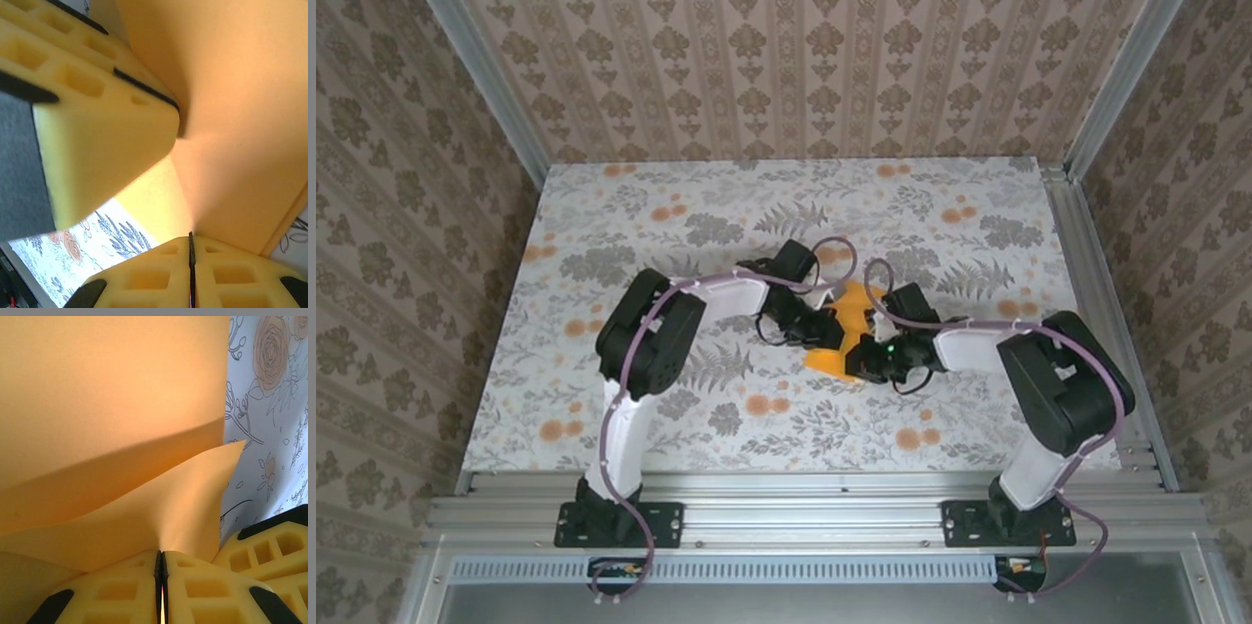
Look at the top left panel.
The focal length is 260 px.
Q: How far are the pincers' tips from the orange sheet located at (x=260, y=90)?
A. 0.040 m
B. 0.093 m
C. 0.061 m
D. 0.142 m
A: C
